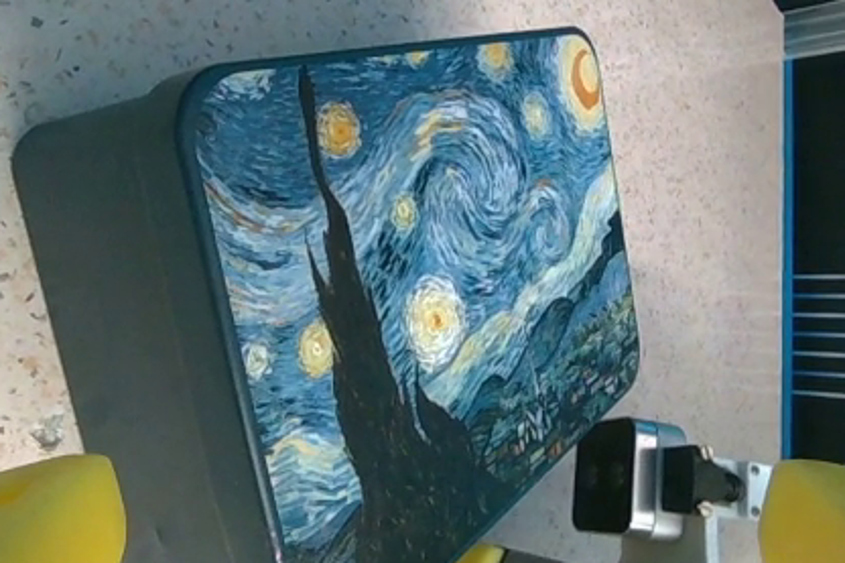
Q1. Tell me the sideways offset of the box lid at pixel x=429, y=311 relative to the end effector.
A1. left: 0.003 m

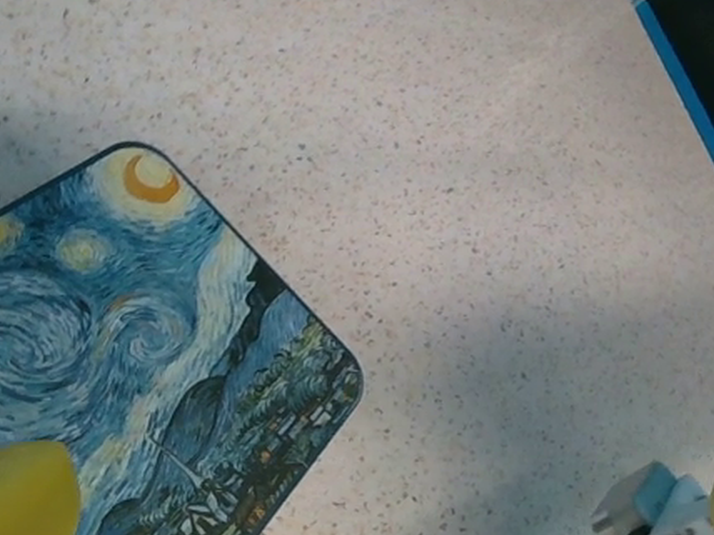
Q2. Tell me the sideways offset of the box at pixel x=67, y=375 relative to the end effector.
Options: right: 0.096 m | left: 0.096 m
A2. left: 0.096 m

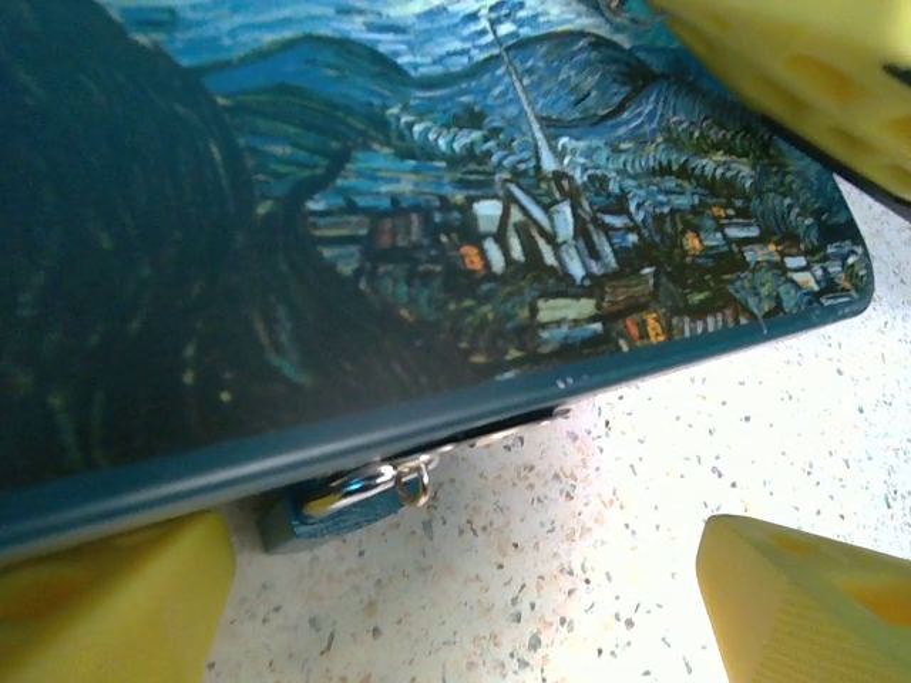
Q3. Tell me the sideways offset of the padlock at pixel x=320, y=510 relative to the end effector.
Options: right: 0.023 m | left: 0.023 m
A3. left: 0.023 m

